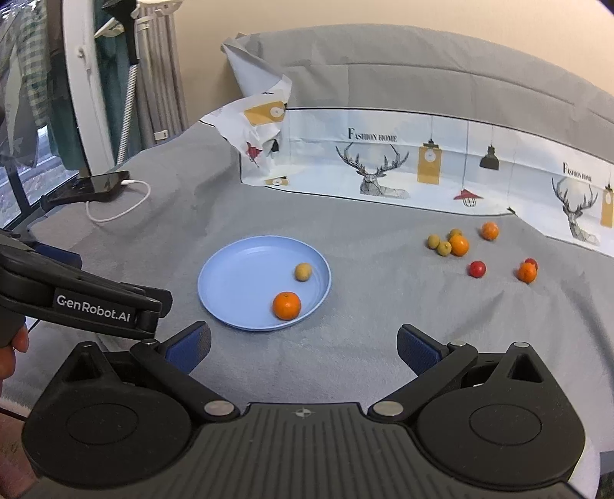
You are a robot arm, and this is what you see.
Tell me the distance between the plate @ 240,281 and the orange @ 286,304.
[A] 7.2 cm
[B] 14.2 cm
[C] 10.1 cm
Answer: C
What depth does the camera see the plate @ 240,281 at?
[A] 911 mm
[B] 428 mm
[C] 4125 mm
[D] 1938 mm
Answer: B
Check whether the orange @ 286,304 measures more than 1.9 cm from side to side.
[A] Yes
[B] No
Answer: A
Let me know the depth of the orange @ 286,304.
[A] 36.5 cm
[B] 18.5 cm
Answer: A
